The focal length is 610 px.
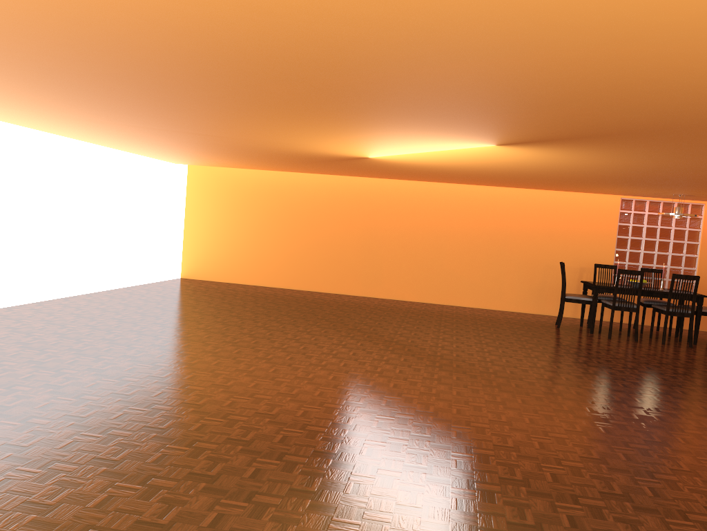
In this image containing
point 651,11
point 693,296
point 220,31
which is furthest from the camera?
point 693,296

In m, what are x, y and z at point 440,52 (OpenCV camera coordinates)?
(0.32, -0.79, 2.26)

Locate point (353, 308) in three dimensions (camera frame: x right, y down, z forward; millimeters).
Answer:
(-4, 537, 7739)

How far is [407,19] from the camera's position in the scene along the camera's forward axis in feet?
6.34

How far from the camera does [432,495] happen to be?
246cm

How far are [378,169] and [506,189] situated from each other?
7.73 ft

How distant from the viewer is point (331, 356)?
15.9 feet

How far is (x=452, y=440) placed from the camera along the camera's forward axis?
3135 mm

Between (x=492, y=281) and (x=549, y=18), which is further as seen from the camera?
(x=492, y=281)

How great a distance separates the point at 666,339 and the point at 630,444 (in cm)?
451

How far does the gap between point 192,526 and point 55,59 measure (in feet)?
7.26

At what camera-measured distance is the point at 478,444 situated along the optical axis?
10.2 ft

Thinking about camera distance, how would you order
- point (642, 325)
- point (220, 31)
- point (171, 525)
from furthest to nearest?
point (642, 325)
point (220, 31)
point (171, 525)

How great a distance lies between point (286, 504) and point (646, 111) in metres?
2.43

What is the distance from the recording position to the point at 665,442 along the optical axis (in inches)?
133

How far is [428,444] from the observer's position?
9.99 feet

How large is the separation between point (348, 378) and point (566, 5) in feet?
9.76

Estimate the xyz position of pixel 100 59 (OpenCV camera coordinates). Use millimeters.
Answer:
(-1163, -947, 2814)

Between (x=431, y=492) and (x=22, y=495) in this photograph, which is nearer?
(x=22, y=495)

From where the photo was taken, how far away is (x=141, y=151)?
743 cm

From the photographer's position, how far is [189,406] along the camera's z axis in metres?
3.32

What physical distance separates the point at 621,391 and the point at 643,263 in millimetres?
4519

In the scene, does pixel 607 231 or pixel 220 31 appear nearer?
pixel 220 31
